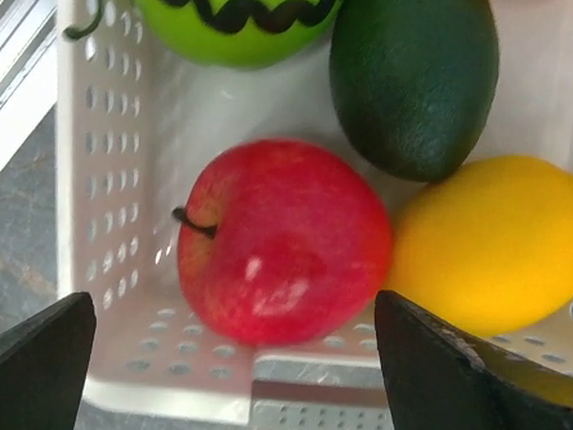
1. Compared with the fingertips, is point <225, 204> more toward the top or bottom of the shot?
Point <225, 204> is nearer the top of the shot than the fingertips.
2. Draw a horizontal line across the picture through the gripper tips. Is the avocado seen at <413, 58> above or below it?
The avocado seen at <413, 58> appears above the gripper tips in the picture.
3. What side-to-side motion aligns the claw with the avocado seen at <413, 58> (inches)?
2.4 inches right, approximately.
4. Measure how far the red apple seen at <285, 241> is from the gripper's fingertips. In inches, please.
Approximately 1.1 inches.
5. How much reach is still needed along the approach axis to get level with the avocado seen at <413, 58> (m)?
About 0.074 meters, forward only.
